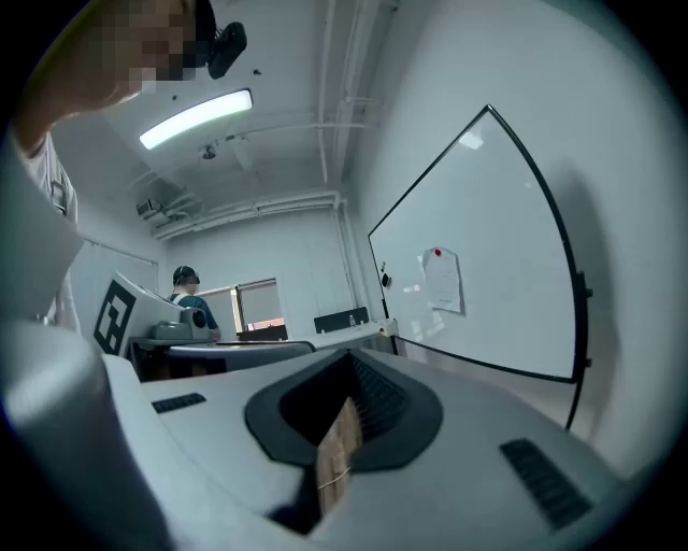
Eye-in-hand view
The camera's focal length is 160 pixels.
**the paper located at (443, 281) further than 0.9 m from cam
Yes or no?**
No.

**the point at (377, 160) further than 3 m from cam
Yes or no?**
No.

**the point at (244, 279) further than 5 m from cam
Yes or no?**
No.

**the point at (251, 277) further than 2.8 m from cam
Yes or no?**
No.

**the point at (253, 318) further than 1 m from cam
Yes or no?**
Yes.

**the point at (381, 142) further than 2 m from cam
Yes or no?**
No.

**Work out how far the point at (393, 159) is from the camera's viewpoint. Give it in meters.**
1.25 m.

